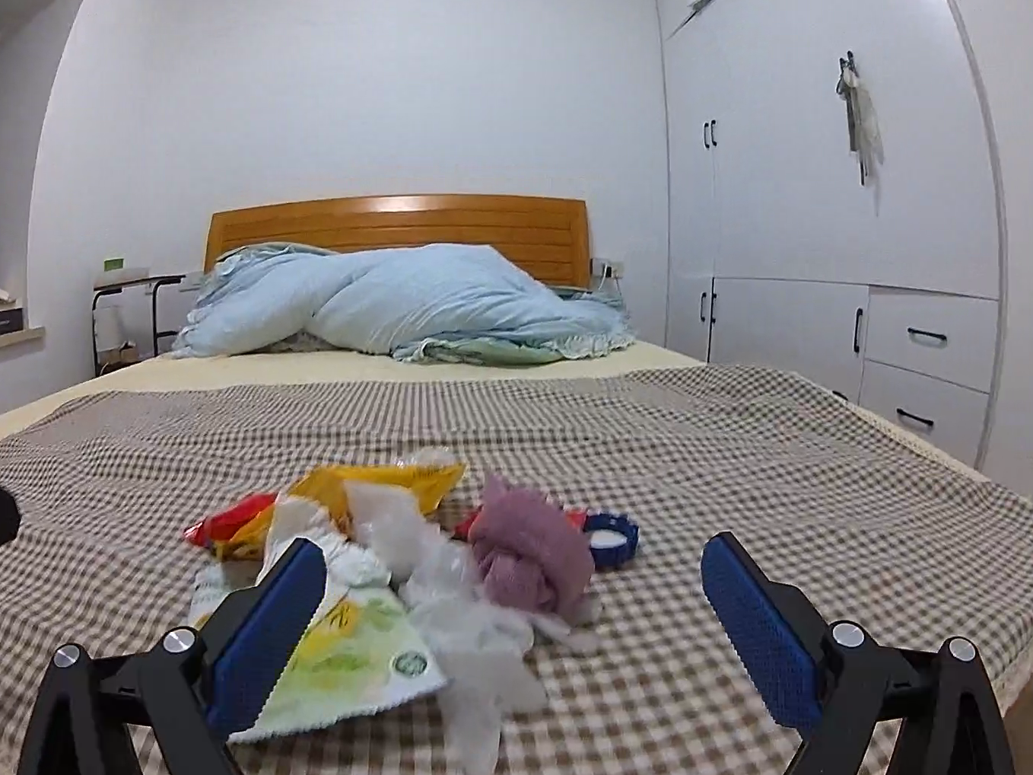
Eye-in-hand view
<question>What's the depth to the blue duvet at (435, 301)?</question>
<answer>115.4 centimeters</answer>
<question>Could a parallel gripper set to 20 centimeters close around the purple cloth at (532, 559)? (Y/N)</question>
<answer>Y</answer>
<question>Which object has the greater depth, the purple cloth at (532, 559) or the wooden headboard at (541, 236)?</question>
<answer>the wooden headboard</answer>
